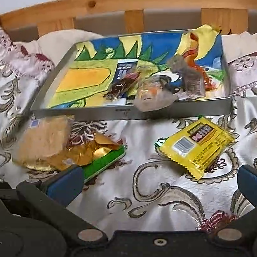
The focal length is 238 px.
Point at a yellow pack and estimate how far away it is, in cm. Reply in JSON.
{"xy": [197, 143], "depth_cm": 25.9}
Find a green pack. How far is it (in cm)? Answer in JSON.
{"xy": [104, 162], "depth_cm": 29.3}
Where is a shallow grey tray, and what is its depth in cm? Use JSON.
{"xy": [82, 111], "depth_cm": 38.0}
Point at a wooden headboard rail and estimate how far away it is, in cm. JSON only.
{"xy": [158, 0], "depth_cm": 53.5}
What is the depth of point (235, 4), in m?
0.520
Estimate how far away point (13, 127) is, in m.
0.366
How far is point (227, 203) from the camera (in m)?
0.190
